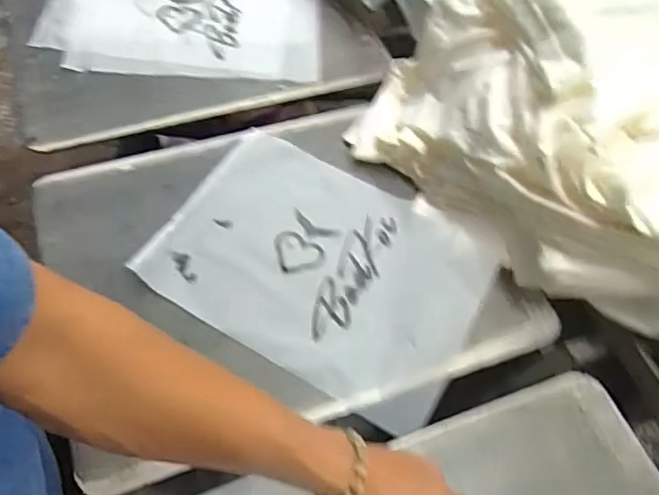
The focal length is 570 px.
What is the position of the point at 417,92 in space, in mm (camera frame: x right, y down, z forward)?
(117, -206, 763)

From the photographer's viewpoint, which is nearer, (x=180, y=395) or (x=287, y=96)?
(x=180, y=395)

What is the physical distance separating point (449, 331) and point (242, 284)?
0.244m

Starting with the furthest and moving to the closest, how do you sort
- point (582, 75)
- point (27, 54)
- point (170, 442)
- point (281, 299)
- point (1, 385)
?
point (27, 54) > point (281, 299) > point (582, 75) > point (170, 442) > point (1, 385)

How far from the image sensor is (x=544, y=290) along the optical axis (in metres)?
0.665

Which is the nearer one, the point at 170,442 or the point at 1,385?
the point at 1,385

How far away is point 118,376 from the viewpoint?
36.4 centimetres

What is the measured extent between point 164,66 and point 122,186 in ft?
0.801

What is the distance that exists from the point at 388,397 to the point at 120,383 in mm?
324

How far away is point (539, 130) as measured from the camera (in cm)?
60.8

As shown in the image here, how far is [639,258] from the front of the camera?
59.1 cm

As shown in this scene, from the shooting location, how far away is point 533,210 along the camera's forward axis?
631 millimetres

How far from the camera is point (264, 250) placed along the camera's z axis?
697 millimetres

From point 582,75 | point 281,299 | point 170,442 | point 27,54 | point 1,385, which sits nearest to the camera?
point 1,385

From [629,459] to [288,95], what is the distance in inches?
24.51

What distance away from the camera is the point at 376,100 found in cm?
83.9

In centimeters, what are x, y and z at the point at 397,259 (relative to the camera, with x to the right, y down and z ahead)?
(8.3, 1.4, 70.0)

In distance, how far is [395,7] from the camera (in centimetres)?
91.3

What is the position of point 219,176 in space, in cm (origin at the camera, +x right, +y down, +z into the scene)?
(-14.5, -9.4, 74.0)

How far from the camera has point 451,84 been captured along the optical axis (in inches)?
28.12

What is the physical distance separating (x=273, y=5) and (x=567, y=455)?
2.581ft

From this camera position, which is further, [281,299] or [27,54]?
[27,54]

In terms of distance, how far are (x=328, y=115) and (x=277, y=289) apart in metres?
0.287
